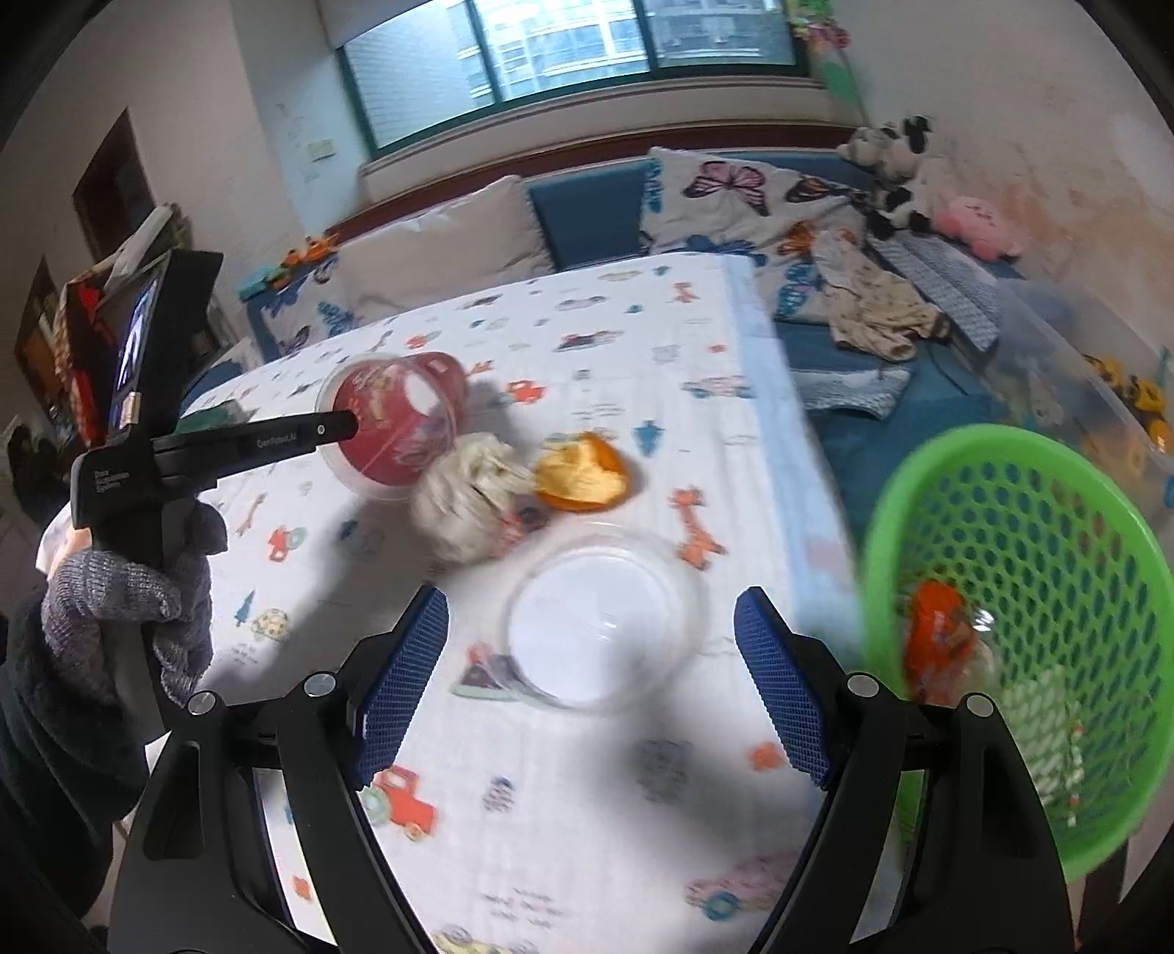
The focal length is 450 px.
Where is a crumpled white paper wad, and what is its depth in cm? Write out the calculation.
Pixel: (466, 498)
Edge pixels: (435, 550), (503, 443)
Size in pixels = √((503 - 435)² + (550 - 443)²) = 127 px
Physical size ≈ 6.8 cm
Distance = focal length · physical size / size in pixels = 450 · 6.8 / 127 = 24.1 cm
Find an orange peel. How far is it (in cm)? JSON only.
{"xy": [582, 474], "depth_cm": 24.2}
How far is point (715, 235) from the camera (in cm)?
95.7
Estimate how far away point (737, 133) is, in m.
1.094
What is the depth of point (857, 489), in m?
0.554
